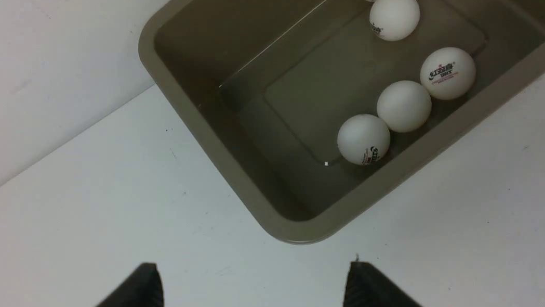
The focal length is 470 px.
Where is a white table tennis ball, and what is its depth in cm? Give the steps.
Pixel: (449, 67)
Opposite edges: (430, 55), (467, 92)
Size in pixels = sqrt((467 - 430)^2 + (92 - 55)^2) = 52 px
True size ≈ 3.9 cm
Depth = focal length * true size / size in pixels = 470 * 3.9 / 52 = 35.2 cm
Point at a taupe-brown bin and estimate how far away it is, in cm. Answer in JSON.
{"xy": [268, 62], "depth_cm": 43.0}
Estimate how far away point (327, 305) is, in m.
0.35
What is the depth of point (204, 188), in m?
0.41
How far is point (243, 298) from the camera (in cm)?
37.2
